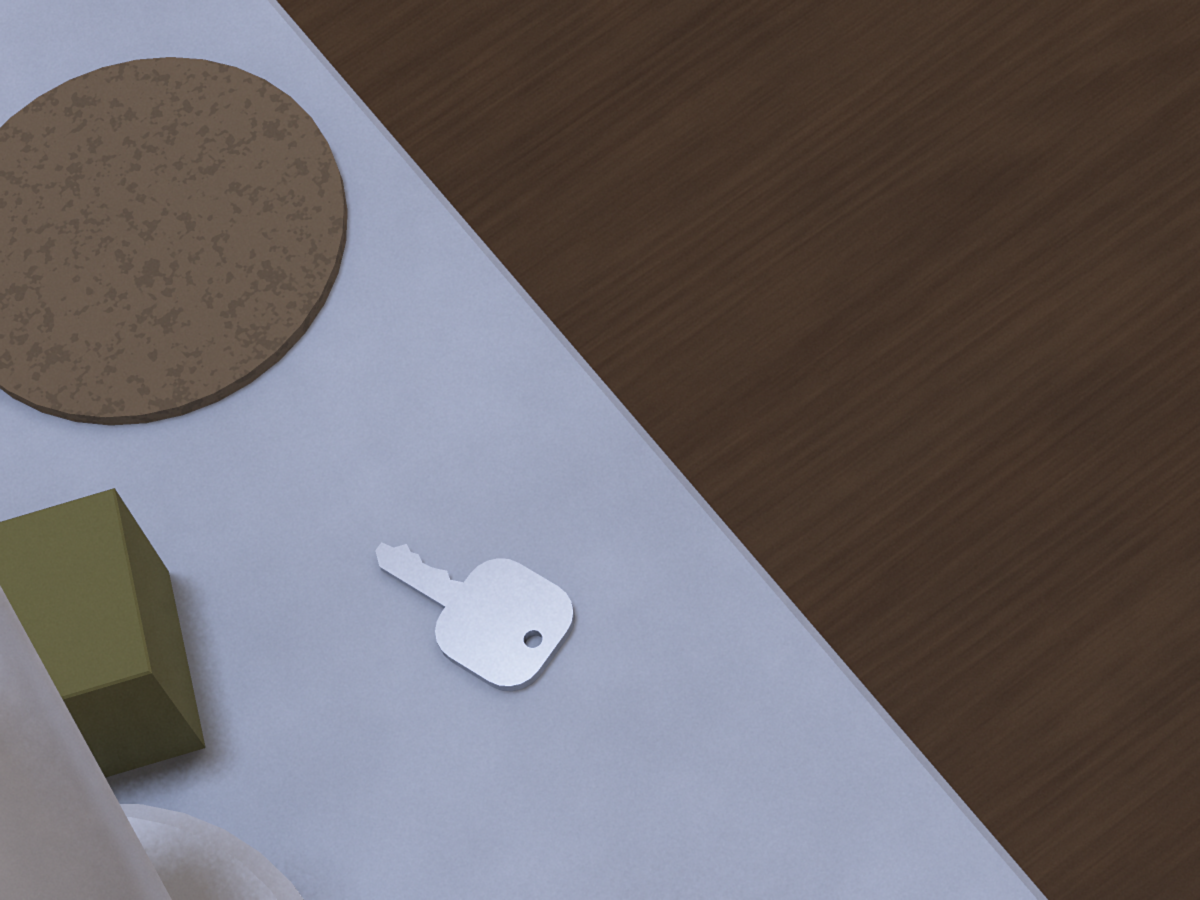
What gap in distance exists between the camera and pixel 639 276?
5.441 feet

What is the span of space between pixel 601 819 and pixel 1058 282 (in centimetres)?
109.4

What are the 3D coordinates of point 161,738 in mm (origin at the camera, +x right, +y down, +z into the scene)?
(-89, 59, 580)

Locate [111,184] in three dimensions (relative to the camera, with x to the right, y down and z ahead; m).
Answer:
(-0.112, -0.061, 0.651)

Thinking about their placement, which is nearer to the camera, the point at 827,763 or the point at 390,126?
the point at 827,763

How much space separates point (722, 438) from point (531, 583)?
1.01 meters

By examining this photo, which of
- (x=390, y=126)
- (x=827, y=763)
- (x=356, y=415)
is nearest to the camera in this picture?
(x=827, y=763)

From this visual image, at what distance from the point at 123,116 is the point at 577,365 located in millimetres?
128

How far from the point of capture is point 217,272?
637 millimetres

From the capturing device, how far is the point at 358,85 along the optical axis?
5.726 feet

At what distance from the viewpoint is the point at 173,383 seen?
62.5 centimetres

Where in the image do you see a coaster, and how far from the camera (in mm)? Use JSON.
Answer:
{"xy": [160, 239], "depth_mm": 643}

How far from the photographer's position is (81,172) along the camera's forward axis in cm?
65.4

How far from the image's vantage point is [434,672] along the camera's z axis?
590mm

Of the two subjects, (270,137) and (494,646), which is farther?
(270,137)

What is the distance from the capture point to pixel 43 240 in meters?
0.65

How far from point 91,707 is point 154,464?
0.258ft

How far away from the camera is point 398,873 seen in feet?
1.88
